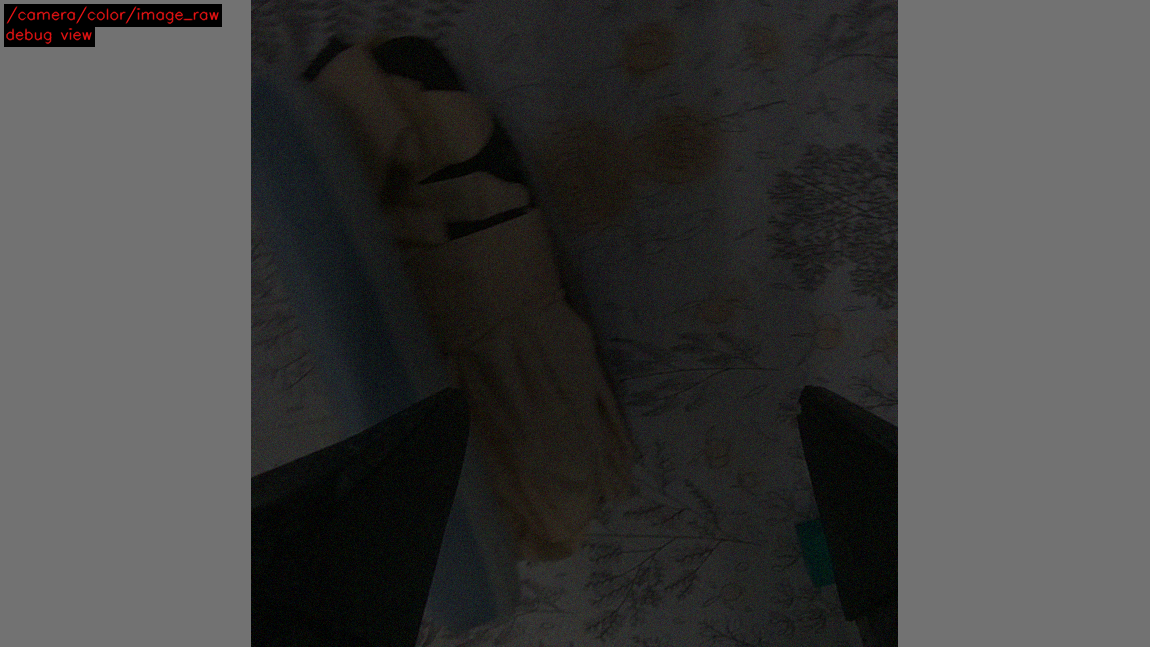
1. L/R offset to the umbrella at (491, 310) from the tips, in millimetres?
left by 47
